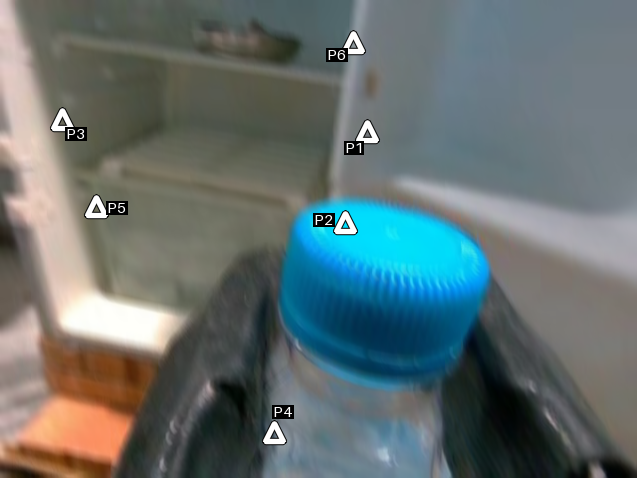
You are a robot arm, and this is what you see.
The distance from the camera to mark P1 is 25.1 centimetres.
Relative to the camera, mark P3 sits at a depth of 53.1 centimetres.
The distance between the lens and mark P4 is 6.8 centimetres.
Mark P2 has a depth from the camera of 6.9 centimetres.
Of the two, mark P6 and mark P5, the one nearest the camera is mark P6.
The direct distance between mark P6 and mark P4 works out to 21.5 centimetres.
